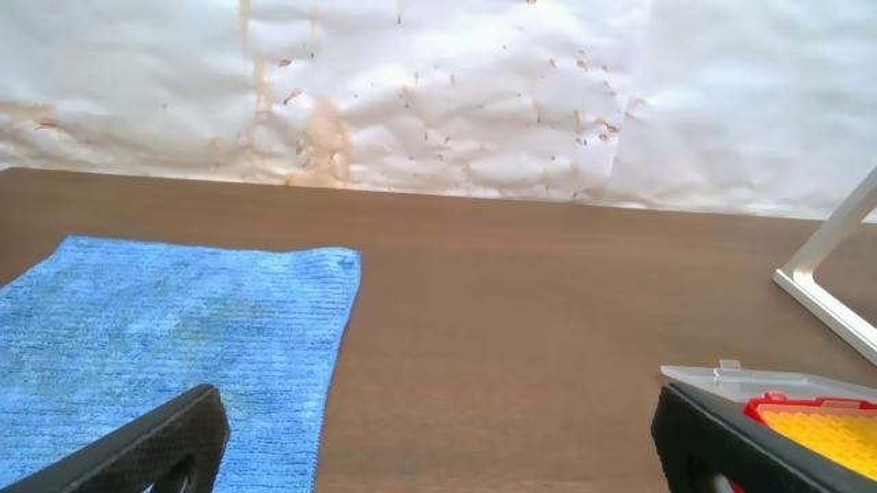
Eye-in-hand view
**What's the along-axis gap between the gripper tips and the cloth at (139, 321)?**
Along the tool axis, the cloth at (139, 321) sits beyond the tool tip by 8.0 in.

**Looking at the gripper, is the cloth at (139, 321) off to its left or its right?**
With respect to the fingers, the cloth at (139, 321) is located on the left.

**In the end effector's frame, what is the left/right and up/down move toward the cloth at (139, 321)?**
To center the cloth at (139, 321) on the tool axis, the gripper moves 9.7 in left and 5.4 in down.

